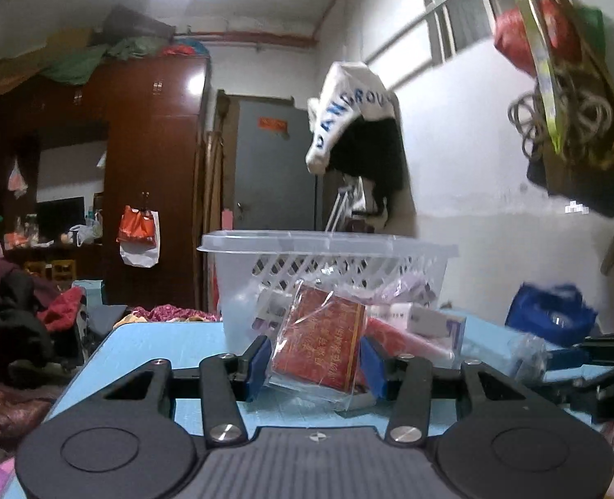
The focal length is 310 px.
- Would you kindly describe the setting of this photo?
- It is a cluttered indoor room with a tall wooden cabinet and pale walls.
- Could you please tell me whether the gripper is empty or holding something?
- The gripper is holding a red item in clear wrapping.
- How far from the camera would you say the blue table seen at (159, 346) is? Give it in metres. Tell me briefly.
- Approximately 0.31 meters.
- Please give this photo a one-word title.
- Clutter
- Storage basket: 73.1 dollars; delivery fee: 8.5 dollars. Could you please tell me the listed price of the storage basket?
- 73.1 dollars
